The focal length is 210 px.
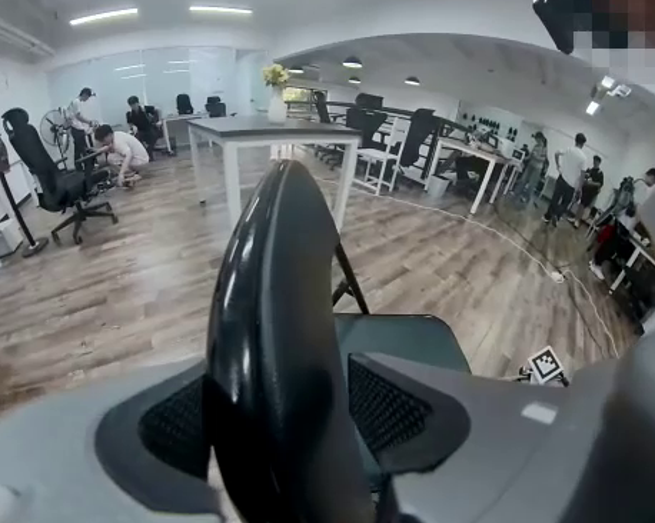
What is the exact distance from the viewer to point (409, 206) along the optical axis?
93.11 inches

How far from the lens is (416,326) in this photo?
1.922 feet

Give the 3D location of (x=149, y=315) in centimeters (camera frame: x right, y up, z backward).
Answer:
(-86.0, -28.4, -82.3)

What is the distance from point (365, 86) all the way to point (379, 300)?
6.30m

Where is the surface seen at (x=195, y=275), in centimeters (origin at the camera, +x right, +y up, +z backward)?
(-76.0, -8.8, -109.5)

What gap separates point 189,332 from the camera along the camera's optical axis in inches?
32.36

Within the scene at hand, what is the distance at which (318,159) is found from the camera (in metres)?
3.59

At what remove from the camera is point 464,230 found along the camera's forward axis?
2.12 metres

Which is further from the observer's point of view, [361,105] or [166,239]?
[361,105]

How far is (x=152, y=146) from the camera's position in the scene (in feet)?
9.62

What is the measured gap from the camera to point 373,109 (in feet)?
7.69

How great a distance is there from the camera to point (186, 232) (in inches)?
55.14

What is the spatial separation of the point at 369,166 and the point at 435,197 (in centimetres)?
97.7

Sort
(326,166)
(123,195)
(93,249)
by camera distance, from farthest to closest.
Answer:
1. (326,166)
2. (123,195)
3. (93,249)

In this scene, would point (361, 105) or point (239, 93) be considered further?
point (239, 93)

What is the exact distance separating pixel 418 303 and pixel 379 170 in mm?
2394

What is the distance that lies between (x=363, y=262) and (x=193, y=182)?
7.408 feet

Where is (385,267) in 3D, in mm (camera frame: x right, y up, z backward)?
(381, -43, -1432)

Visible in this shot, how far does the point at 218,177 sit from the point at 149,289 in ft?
6.42

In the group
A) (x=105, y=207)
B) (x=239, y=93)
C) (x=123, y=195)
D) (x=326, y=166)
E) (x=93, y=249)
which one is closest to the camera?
(x=93, y=249)

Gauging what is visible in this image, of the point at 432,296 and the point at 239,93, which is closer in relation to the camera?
the point at 432,296

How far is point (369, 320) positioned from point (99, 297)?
1387 mm

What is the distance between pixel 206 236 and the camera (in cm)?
140.1
